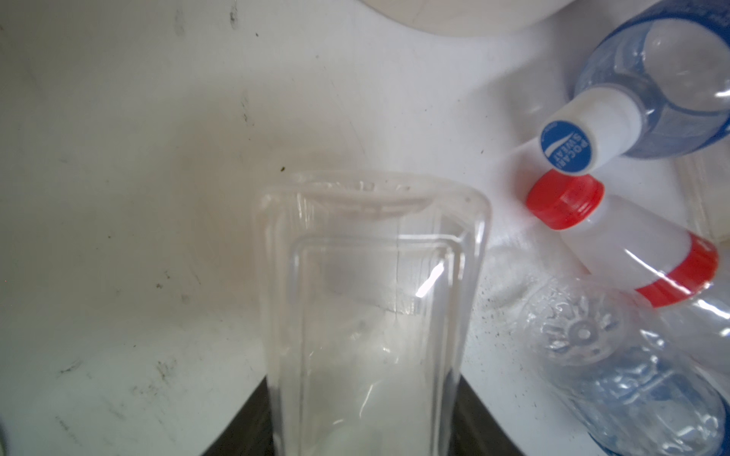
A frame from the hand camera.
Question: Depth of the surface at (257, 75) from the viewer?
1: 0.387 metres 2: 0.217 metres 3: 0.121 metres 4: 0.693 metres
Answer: 3

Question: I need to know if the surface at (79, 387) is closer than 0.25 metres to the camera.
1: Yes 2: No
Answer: 1

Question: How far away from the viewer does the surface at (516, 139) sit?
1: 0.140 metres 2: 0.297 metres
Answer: 1

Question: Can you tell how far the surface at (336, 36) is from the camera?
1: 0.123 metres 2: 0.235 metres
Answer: 1

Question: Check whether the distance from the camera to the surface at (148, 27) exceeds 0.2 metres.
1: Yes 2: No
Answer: 2

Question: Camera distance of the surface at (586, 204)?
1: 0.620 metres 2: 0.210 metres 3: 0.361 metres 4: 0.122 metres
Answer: 4

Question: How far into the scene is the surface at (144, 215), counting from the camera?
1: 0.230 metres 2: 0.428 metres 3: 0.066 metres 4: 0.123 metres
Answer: 4

